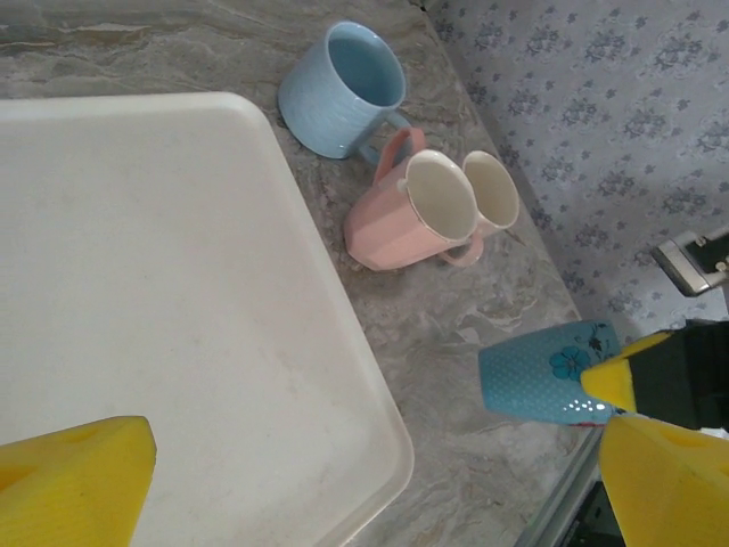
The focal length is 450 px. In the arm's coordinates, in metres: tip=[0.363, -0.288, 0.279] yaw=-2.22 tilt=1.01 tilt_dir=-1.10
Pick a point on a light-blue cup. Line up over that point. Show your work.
Light-blue cup: pixel (345, 88)
Spot straight below the gripper: (147, 461)
Offset right in the picture ≈ 0.085 m
Offset up in the picture ≈ 0.294 m
Picture right, in the arm's axes = (cos(yaw), sin(yaw)) = (cos(-2.22), sin(-2.22)) = (-0.605, -0.797)
Picture up, in the arm's axes = (-sin(yaw), cos(yaw)) = (0.797, -0.605)
Move = offset right × picture right + offset up × picture up = 0.085 × (-0.605, -0.797) + 0.294 × (0.797, -0.605) = (0.183, -0.246) m
Target = tip + move = (0.363, -0.288) + (0.183, -0.246) = (0.546, -0.534) m
Distance to move = √(0.183² + (-0.246)²) = 0.307 m
Already lined up (within 0.02 m)? 0.307 ≥ 0.02, so no
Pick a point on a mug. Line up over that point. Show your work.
Mug: pixel (416, 213)
Spot straight below the gripper: (147, 461)
Offset right in the picture ≈ 0.140 m
Offset up in the picture ≈ 0.178 m
Picture right, in the arm's axes = (cos(yaw), sin(yaw)) = (cos(-2.22), sin(-2.22)) = (-0.605, -0.797)
Picture up, in the arm's axes = (-sin(yaw), cos(yaw)) = (0.797, -0.605)
Move = offset right × picture right + offset up × picture up = 0.140 × (-0.605, -0.797) + 0.178 × (0.797, -0.605) = (0.057, -0.219) m
Target = tip + move = (0.363, -0.288) + (0.057, -0.219) = (0.420, -0.507) m
Distance to move = √(0.057² + (-0.219)²) = 0.226 m
Already lined up (within 0.02 m)? 0.226 ≥ 0.02, so no
